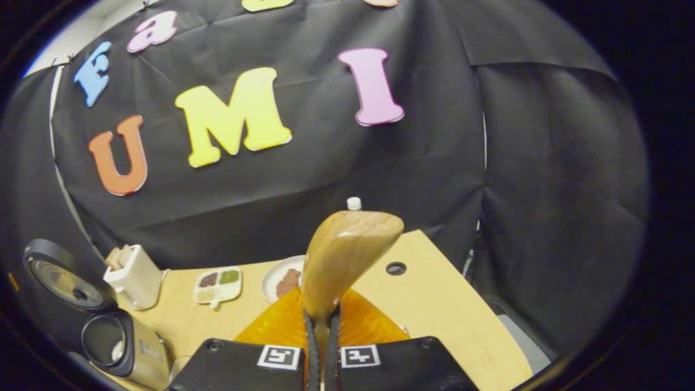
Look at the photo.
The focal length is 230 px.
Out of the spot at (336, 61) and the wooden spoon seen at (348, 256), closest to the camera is the wooden spoon seen at (348, 256).
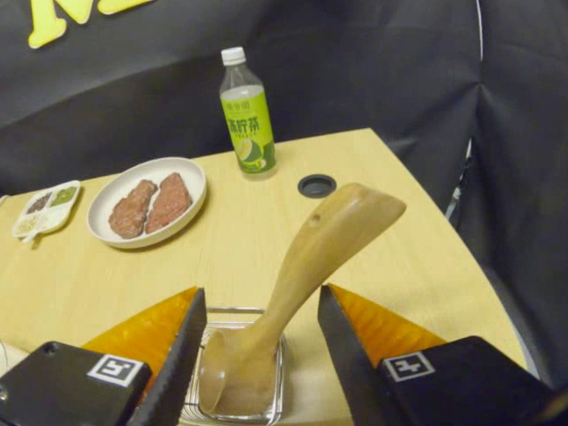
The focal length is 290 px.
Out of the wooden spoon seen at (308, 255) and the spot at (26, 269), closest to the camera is the wooden spoon seen at (308, 255).
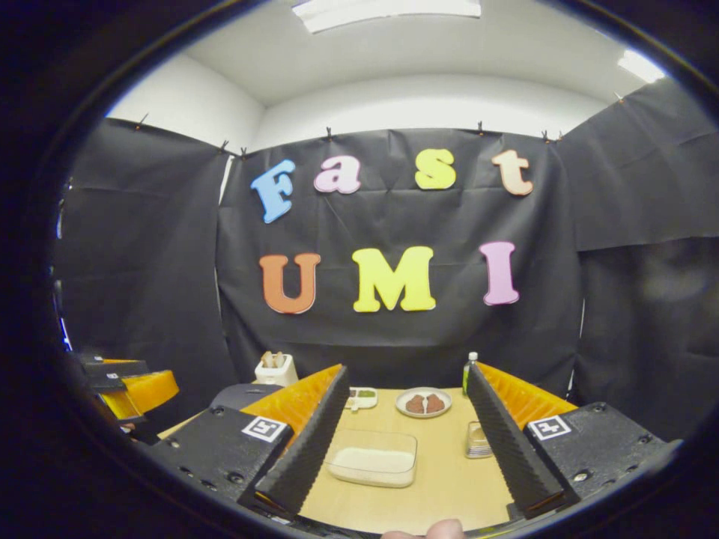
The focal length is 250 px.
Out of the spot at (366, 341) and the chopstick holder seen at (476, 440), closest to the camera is the chopstick holder seen at (476, 440).
